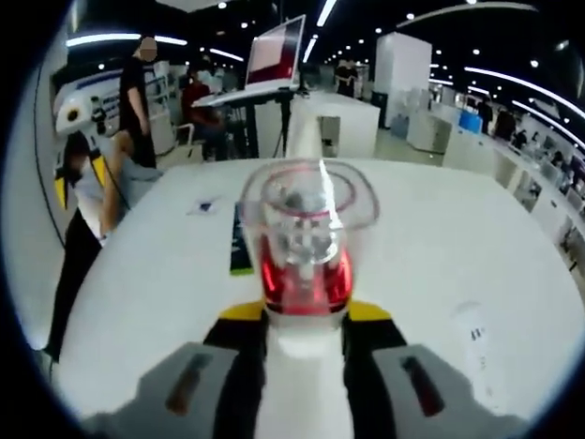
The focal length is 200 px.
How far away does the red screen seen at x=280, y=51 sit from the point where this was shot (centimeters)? 45.1 centimeters
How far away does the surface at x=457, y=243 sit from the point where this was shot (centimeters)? 23.9 centimeters
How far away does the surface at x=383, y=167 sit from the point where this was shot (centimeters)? 45.9 centimeters
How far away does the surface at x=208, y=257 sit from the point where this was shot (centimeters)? 24.7 centimeters
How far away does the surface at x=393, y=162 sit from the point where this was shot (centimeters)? 48.6 centimeters
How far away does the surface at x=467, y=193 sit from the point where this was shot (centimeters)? 36.2 centimeters
